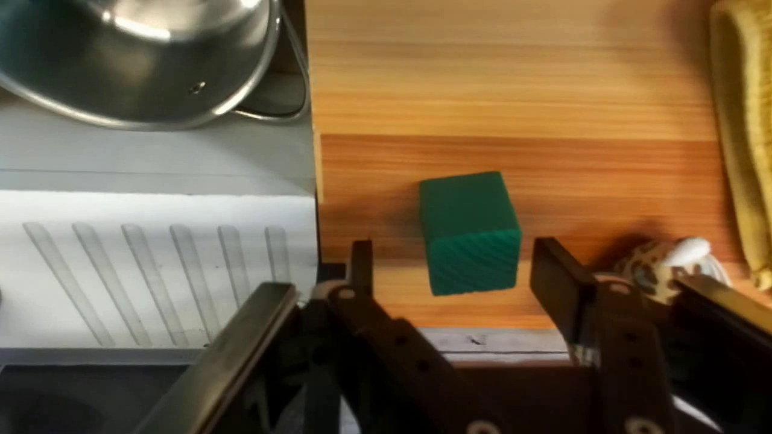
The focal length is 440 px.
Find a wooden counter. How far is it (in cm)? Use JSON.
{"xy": [512, 72], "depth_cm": 12.9}
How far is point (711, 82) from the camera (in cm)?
13.2
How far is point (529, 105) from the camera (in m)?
0.136
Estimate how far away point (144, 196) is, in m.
0.159
